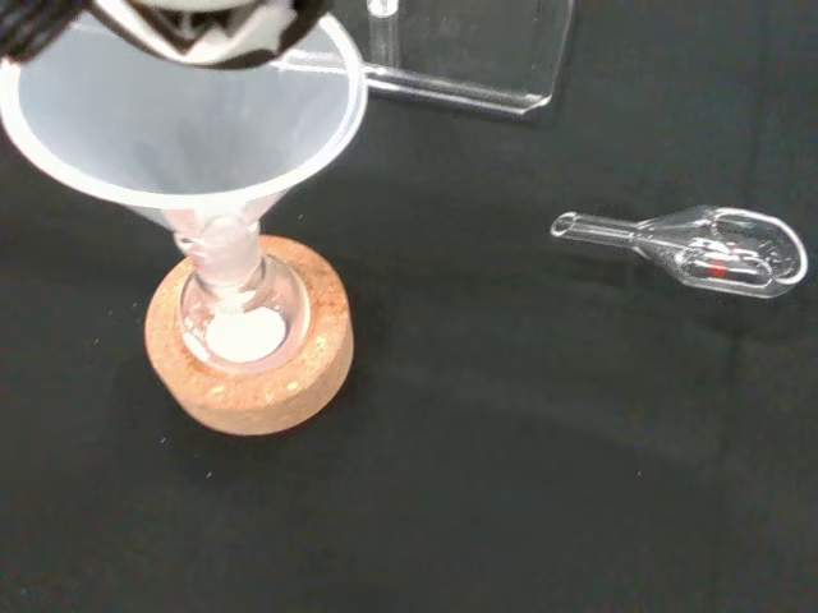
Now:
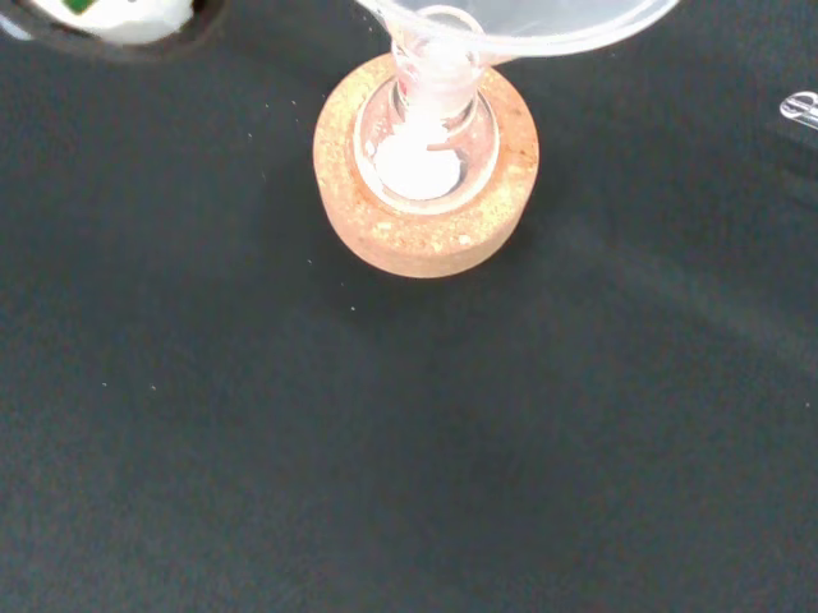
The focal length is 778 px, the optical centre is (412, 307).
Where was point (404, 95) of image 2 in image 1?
[201, 271]
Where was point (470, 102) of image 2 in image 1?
[262, 264]
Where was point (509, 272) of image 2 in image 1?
[349, 411]
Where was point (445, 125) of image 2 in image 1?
[246, 288]
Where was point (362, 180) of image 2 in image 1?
[192, 354]
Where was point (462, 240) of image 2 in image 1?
[290, 387]
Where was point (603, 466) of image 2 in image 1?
[465, 572]
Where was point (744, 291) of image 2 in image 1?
[558, 385]
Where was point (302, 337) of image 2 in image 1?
[161, 513]
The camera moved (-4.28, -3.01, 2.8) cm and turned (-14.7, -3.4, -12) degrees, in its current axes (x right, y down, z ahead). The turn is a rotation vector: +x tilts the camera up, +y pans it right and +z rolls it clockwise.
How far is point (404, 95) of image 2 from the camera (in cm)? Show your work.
Same point in image 1: (201, 271)
Lens distortion: small
Corrected for the turn = (201, 271) rotated by (14.7, 3.4, 12) degrees = (274, 26)
Shift in x = 274 - 404 = -130 px
Pixels from centre = 274 - 412 = -138 px
Depth = (focal length * move right - pixels from centre * move ahead) / shift = (778 * (-4.28) - (-138) * 2.8) / (-130) = (-3329.84 - (-386.4)) / (-130) = -2943.44 / (-130) = 22.6 cm
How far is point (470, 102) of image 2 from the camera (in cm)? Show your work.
Same point in image 1: (262, 264)
Lens distortion: small
Corrected for the turn = (262, 264) rotated by (14.7, 3.4, 12) degrees = (337, 32)
Shift in x = 337 - 470 = -133 px
Pixels from centre = 337 - 412 = -75 px
Depth = (focal length * move right - pixels from centre * move ahead) / shift = (778 * (-4.28) - (-75) * 2.8) / (-133) = (-3329.84 - (-210)) / (-133) = -3119.84 / (-133) = 23.5 cm
